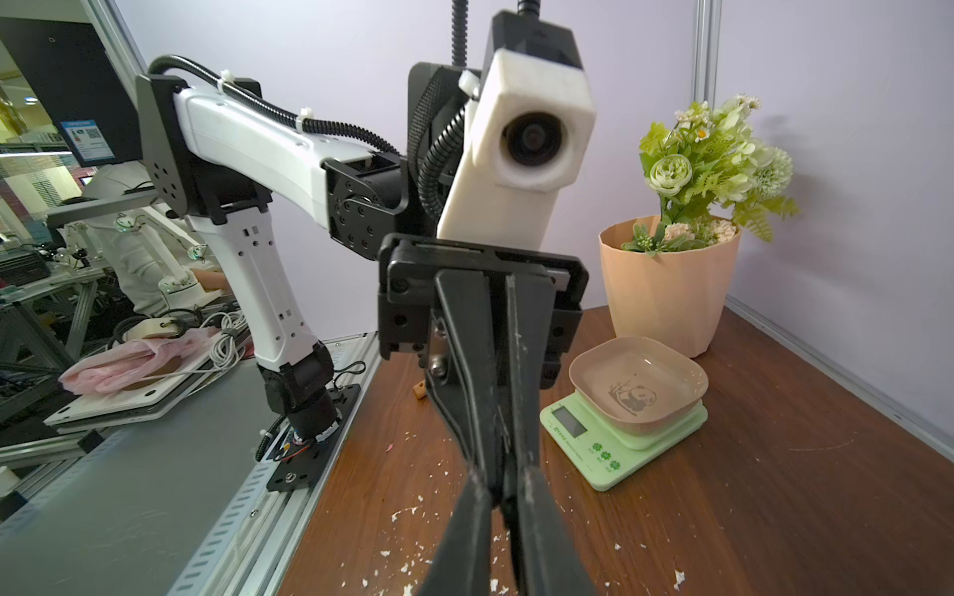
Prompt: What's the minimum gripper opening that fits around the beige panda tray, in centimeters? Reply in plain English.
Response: Measured across, the beige panda tray comes to 13.9 centimetres.

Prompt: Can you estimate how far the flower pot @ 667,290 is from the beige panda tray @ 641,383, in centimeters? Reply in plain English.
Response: The straight-line distance between the beige panda tray @ 641,383 and the flower pot @ 667,290 is 12.5 centimetres.

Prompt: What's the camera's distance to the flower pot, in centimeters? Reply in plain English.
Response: From the viewpoint of this photo, the flower pot is 46.3 centimetres away.

